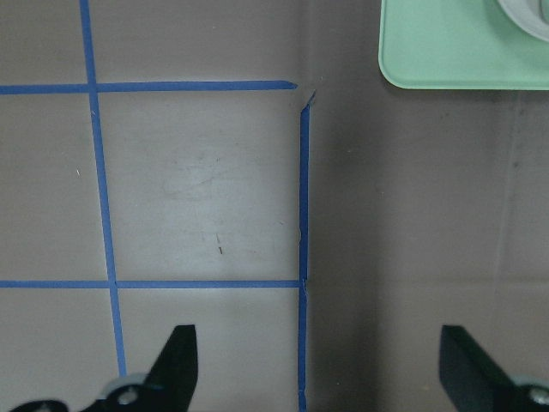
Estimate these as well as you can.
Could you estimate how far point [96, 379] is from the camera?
54.7 cm.

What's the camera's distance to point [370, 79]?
45.0 cm.

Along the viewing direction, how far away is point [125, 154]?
47.4 cm.

